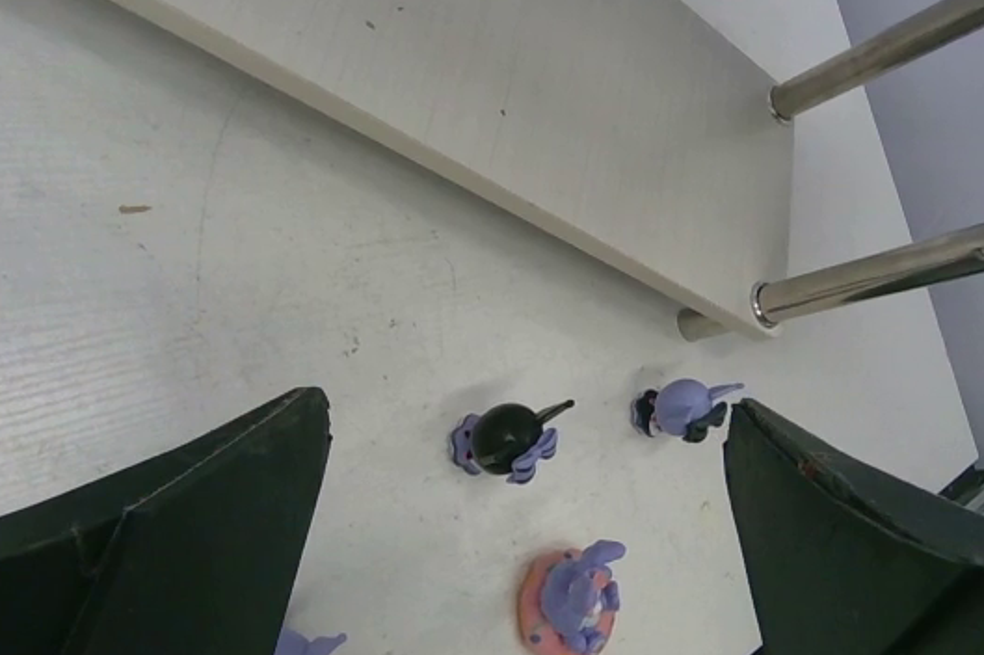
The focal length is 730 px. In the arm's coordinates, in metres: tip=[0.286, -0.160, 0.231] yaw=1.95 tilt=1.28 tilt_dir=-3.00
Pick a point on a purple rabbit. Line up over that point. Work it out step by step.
Purple rabbit: pixel (579, 588)
Spot straight below the gripper: (233, 484)
Offset right in the image ≈ 0.152 m
Offset up in the image ≈ -0.042 m
Image right, in the arm's axes = (cos(yaw), sin(yaw)) = (cos(1.95), sin(1.95)) = (-0.370, 0.929)
Image up, in the arm's axes = (-sin(yaw), cos(yaw)) = (-0.929, -0.370)
Move = offset right × image right + offset up × image up = 0.152 × (-0.370, 0.929) + (-0.042) × (-0.929, -0.370) = (-0.017, 0.157) m
New position = tip + move = (0.286, -0.160) + (-0.017, 0.157) = (0.269, -0.003) m
Length of the move = √((-0.017)² + 0.157²) = 0.158 m
Already lined up (within 0.02 m)? 0.158 ≥ 0.02, so no
